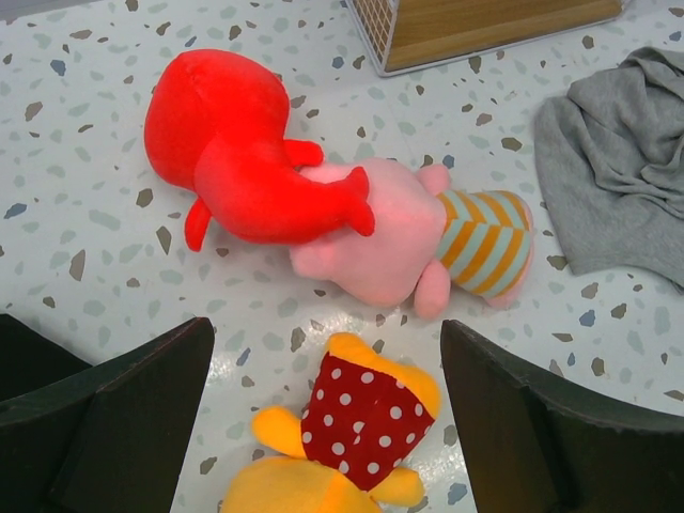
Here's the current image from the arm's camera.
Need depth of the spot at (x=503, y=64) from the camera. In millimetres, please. 450 mm.
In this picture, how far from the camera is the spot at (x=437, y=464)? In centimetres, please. 32.7 cm.
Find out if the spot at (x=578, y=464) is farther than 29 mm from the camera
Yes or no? Yes.
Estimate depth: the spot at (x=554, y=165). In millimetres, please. 407 mm.
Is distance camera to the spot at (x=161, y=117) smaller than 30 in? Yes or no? Yes.
